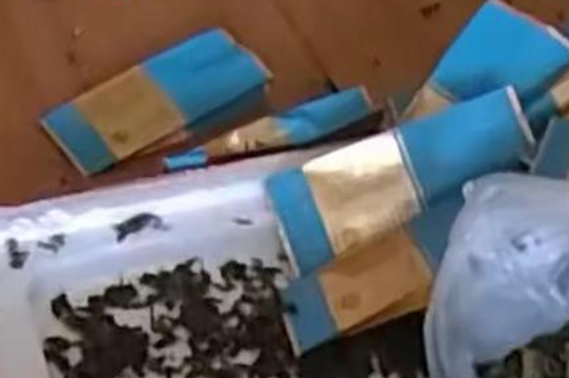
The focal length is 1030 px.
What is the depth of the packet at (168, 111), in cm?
59.9
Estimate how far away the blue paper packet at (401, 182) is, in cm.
49.5
